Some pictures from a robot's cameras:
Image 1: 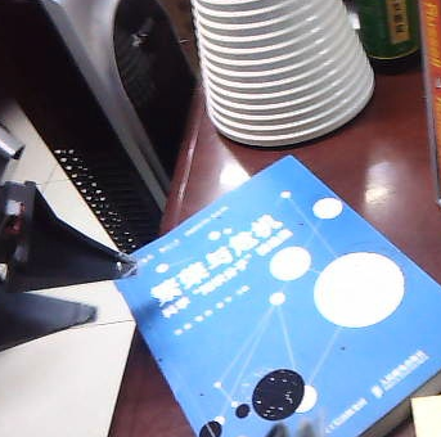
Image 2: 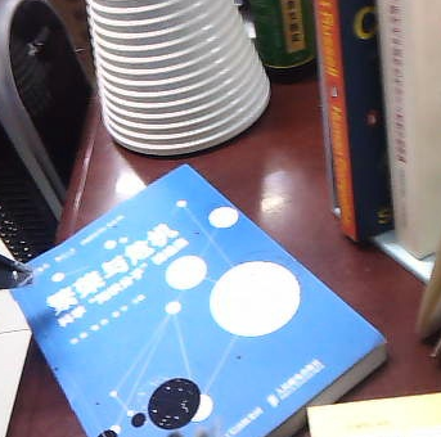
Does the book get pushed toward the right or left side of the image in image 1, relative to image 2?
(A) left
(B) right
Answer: (B) right
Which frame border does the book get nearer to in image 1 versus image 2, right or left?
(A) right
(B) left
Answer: (A) right
